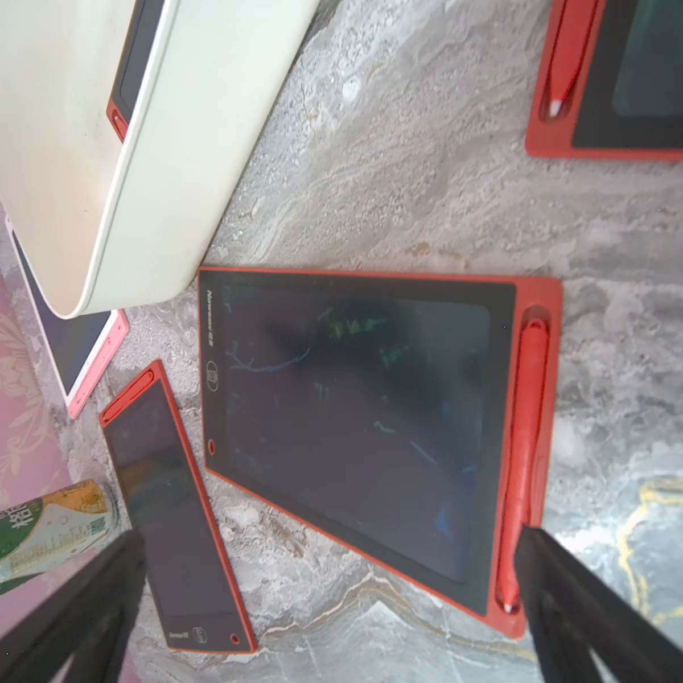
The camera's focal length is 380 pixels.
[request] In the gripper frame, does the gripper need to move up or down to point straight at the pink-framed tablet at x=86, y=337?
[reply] Down.
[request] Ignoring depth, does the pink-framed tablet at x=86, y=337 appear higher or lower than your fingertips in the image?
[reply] Higher.
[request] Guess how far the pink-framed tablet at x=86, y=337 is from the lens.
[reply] Roughly 15.7 inches.
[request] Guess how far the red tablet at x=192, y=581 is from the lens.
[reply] Roughly 12.8 inches.
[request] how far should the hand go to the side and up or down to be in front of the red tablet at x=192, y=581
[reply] Left 4.6 inches / down 9.2 inches.
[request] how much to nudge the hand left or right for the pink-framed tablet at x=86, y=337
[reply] Left 10.1 inches.
